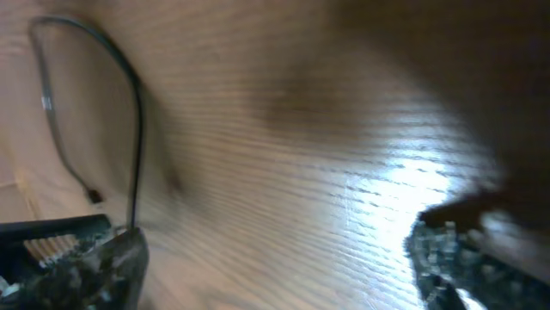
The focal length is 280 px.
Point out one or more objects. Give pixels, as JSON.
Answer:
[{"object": "arced cable", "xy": [137, 129]}]

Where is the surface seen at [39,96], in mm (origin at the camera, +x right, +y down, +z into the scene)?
(-288, -71, 340)

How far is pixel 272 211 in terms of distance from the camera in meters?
0.138

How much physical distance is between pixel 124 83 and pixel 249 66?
11.9 centimetres

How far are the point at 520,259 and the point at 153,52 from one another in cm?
18.1

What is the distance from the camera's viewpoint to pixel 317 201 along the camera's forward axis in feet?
0.387

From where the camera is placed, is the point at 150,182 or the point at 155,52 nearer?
the point at 155,52

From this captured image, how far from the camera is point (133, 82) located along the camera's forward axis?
0.597 ft

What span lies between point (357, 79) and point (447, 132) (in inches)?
1.22

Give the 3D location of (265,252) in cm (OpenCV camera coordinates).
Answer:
(-0.4, 5.4, 15.3)

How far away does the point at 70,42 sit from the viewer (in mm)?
226

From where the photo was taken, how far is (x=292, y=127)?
4.46 inches

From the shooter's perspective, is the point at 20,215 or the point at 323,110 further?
the point at 20,215

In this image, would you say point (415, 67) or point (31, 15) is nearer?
point (415, 67)

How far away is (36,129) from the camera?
1.337ft

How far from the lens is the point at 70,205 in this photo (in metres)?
0.435

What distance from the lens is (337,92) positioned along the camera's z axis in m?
0.096

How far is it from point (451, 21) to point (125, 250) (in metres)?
0.112
